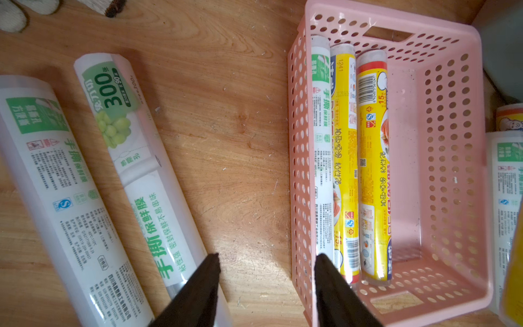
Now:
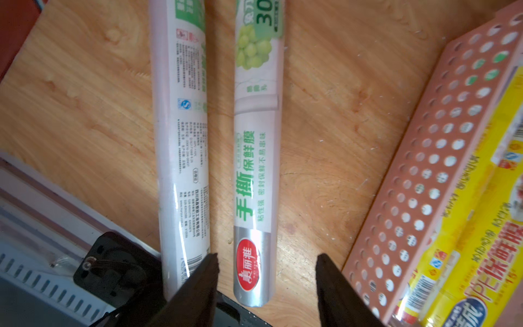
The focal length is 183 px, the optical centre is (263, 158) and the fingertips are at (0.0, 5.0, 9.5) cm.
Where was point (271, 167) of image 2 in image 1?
[174, 218]
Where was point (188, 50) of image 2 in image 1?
[49, 154]
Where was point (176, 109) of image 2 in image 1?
[54, 213]
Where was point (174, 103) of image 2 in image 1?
[50, 208]
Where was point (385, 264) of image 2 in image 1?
[305, 247]
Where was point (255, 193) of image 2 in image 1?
[167, 249]
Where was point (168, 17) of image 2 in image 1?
[13, 137]
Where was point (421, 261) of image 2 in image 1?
[340, 227]
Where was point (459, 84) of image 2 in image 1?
[298, 85]
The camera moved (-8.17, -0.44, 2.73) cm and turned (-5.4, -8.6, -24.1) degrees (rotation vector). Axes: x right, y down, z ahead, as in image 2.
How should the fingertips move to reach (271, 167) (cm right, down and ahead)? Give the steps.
Match in image 1: (174, 218)
Lens distortion: small
With the camera's turn undone = (174, 218) rotated by (5.4, 8.6, 24.1) degrees = (195, 164)
Parallax in x = 195 - 271 = -76 px
Pixels from centre = 195 - 263 = -68 px
Depth = (focal length · move right - pixels from centre · move ahead) / parallax = (183 · (-8.17) - (-68) · 2.73) / (-76) = (-1495.11 - (-185.64)) / (-76) = -1309.47 / (-76) = 17.2 cm
Right of the camera ≈ 0.7 cm
Down from the camera ≈ 0.7 cm
Offset = (right, down, depth) - fingertips = (0.7, 0.7, 17.2) - (0.0, 5.0, 9.5) = (0.7, -4.3, 7.7) cm
If I closed now, would that point be between the fingertips? no
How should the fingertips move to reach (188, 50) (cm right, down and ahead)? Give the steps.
Match in image 1: (49, 154)
Lens distortion: small
With the camera's turn undone = (49, 154) rotated by (5.4, 8.6, 24.1) degrees = (120, 67)
Parallax in x = 120 - 188 = -68 px
Pixels from centre = 120 - 263 = -143 px
Depth = (focal length · move right - pixels from centre · move ahead) / parallax = (183 · (-8.17) - (-143) · 2.73) / (-68) = (-1495.11 - (-390.39)) / (-68) = -1104.72 / (-68) = 16.2 cm
Right of the camera ≈ -6.7 cm
Down from the camera ≈ -9.0 cm
Offset = (right, down, depth) - fingertips = (-6.7, -9.0, 16.2) - (0.0, 5.0, 9.5) = (-6.7, -14.0, 6.7) cm
If I closed now, would that point be between the fingertips? no
